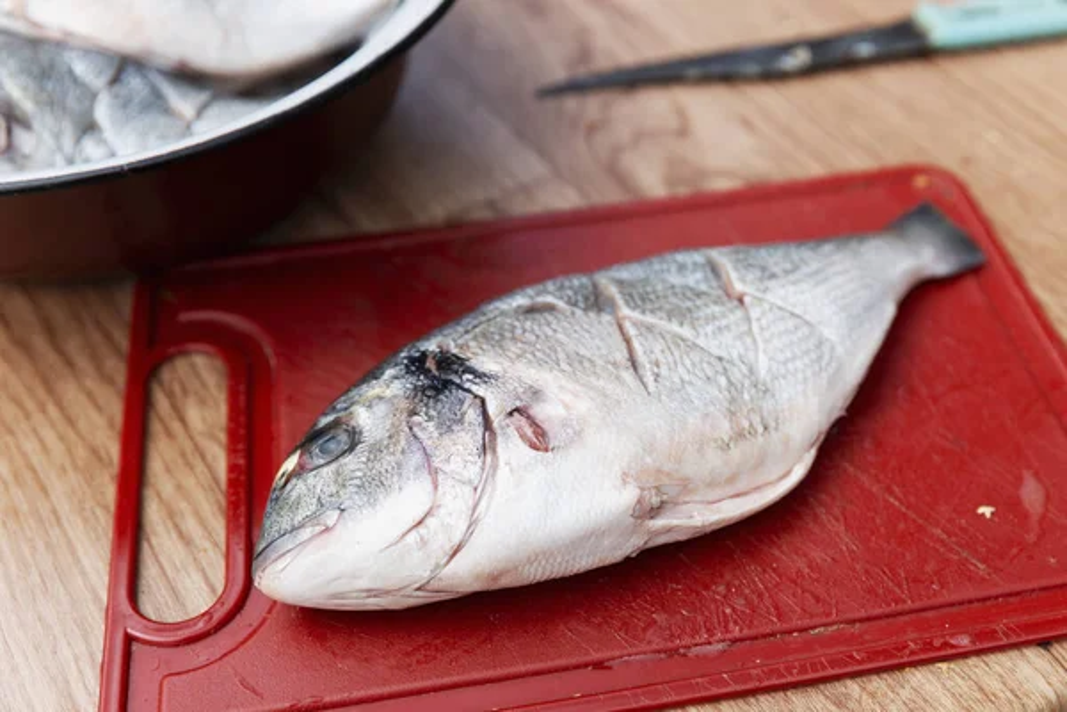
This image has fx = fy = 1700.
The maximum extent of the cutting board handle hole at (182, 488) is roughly 8.8 centimetres.
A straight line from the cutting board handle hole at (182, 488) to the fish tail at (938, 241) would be 27.9 centimetres long.
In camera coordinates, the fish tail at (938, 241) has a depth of 60.9 centimetres.
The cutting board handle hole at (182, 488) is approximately 2.7 centimetres in width.
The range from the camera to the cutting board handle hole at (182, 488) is 56.0 centimetres.
